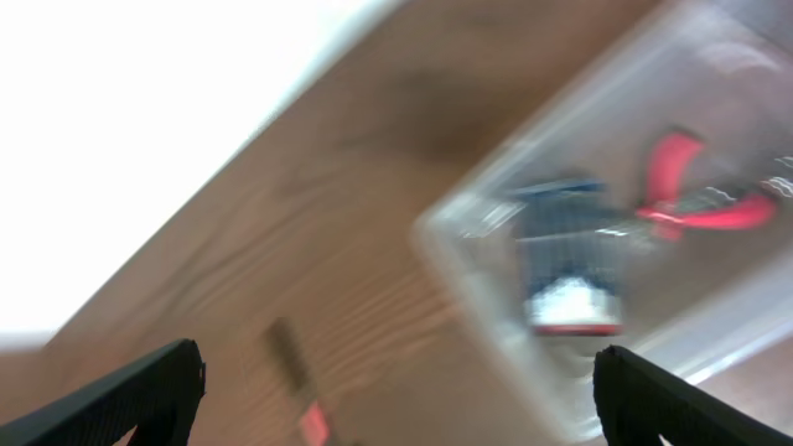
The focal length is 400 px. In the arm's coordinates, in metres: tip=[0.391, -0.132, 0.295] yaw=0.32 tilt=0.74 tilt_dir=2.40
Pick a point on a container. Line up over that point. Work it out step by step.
Container: at (695, 74)
Where the gripper would land: (531, 312)
Gap right in the image ≈ 0.148 m
Gap up in the image ≈ 0.204 m
Image right, in the arm's axes = (cos(yaw), sin(yaw)) = (cos(0.32), sin(0.32)) = (0.949, 0.315)
Image up, in the arm's axes = (-sin(yaw), cos(yaw)) = (-0.315, 0.949)
Move = gap right · image right + gap up · image up = 0.148 · (0.949, 0.315) + 0.204 · (-0.315, 0.949) = (0.076, 0.240) m
Goal = tip + move = (0.391, -0.132) + (0.076, 0.240) = (0.467, 0.108) m
Distance to move = √(0.076² + 0.240²) = 0.252 m
Already lined up (within 0.02 m)? 0.252 ≥ 0.02, so no
